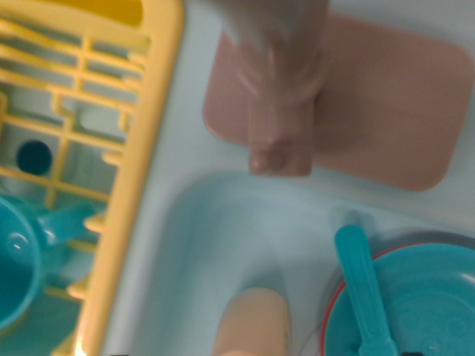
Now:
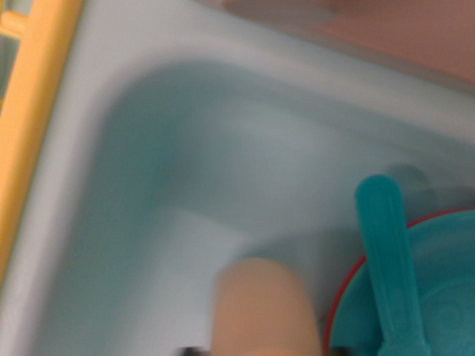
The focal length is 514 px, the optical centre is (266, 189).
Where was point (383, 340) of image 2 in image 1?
[362, 341]
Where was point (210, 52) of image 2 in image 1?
[231, 167]
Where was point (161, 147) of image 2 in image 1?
[196, 216]
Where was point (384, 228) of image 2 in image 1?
[356, 261]
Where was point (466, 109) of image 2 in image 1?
[392, 192]
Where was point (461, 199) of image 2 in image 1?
[410, 235]
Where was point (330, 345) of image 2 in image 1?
[325, 348]
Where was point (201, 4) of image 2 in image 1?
[225, 140]
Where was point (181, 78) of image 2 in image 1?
[211, 178]
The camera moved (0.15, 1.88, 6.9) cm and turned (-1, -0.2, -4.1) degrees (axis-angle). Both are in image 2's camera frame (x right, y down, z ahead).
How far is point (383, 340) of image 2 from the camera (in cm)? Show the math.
Same point in image 1: (362, 341)
Lens distortion: small
Corrected for the turn = (362, 341) rotated by (1, 0.2, 4.1) degrees = (353, 338)
Parallax in x = 353 - 383 = -30 px
Pixels from centre = 353 - 266 = 87 px
Depth = (focal length * move right - pixels from centre * move ahead) / parallax = (514 * 0.15 - 87 * 6.9) / (-30) = (77.1 - 600.3) / (-30) = -523.2 / (-30) = 17.4 cm
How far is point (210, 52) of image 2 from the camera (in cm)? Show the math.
Same point in image 1: (231, 167)
Lens distortion: small
Corrected for the turn = (231, 167) rotated by (1, 0.2, 4.1) degrees = (235, 156)
Parallax in y = 156 - 52 = 104 px
Pixels from centre = 156 - 189 = -33 px
Depth = (focal length * move down - pixels from centre * move ahead) / parallax = (514 * 1.88 - (-33) * 6.9) / 104 = (966.32 - (-227.7)) / 104 = 1194.02 / 104 = 11.5 cm
